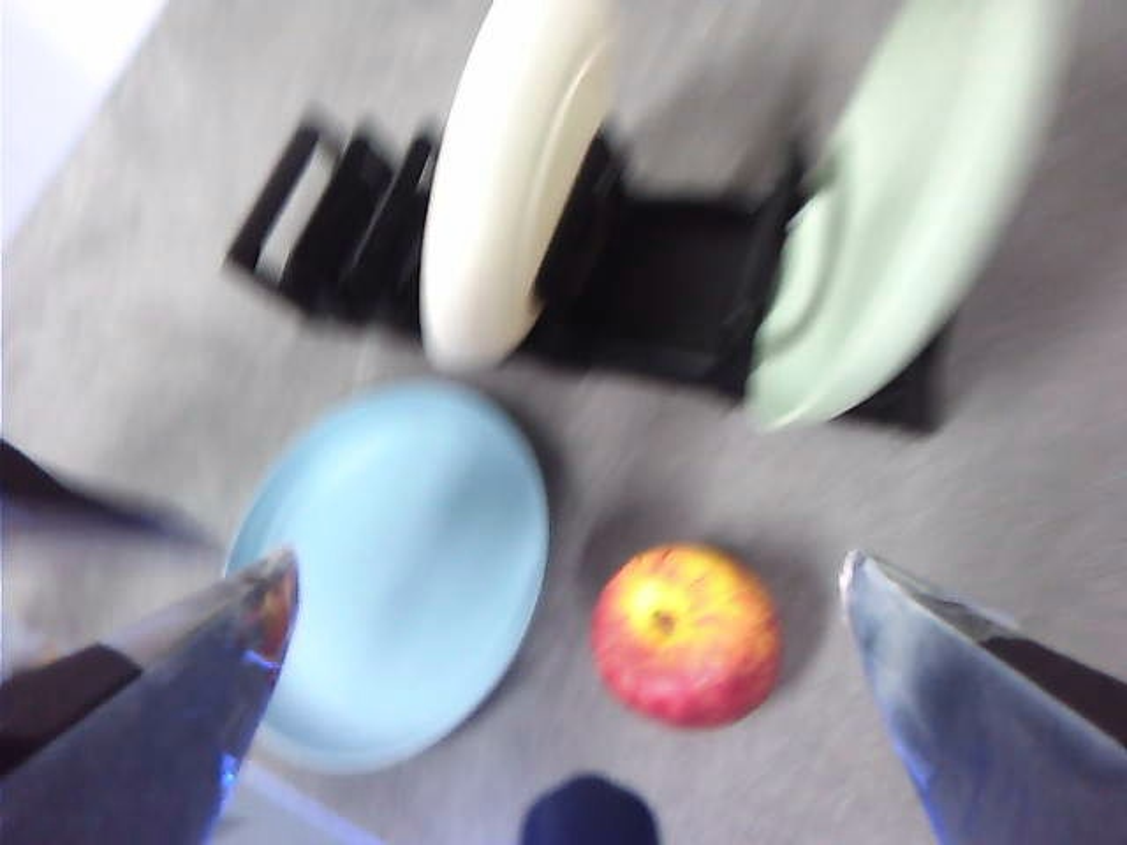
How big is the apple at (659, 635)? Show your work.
Physical span ≈ 7.3 cm
Opposite edges: (592, 635), (780, 635)
Apparent span = 780 - 592 = 188 px
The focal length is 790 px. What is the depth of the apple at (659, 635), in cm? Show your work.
Depth = focal length · physical span / apparent span = 790 · 7.3 / 188 = 30.7 cm
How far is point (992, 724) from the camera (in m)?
0.096
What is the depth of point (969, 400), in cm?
35.4
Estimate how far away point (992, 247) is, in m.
0.378
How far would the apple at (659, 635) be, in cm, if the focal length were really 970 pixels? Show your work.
Depth = focal length · physical span / apparent span = 970 · 7.3 / 188 = 37.7 cm
